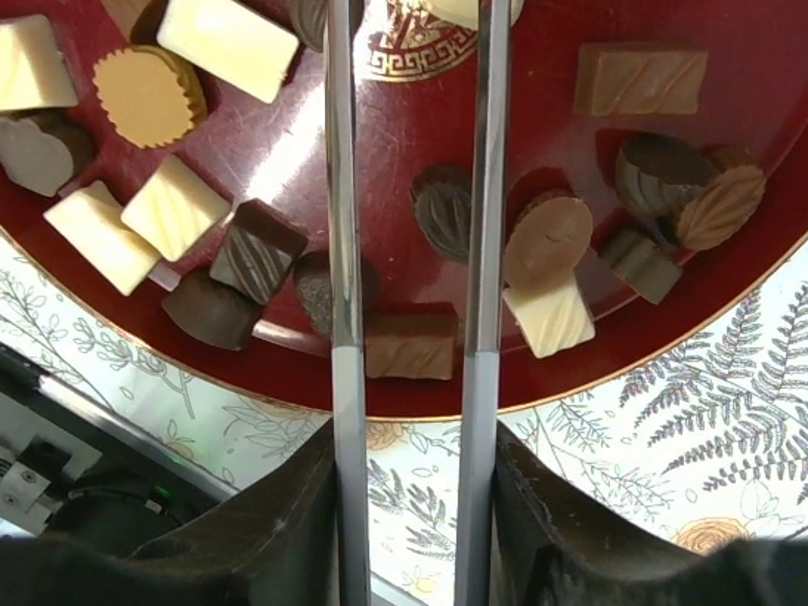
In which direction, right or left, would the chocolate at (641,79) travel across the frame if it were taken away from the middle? right
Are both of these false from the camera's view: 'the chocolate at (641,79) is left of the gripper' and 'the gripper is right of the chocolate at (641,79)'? yes
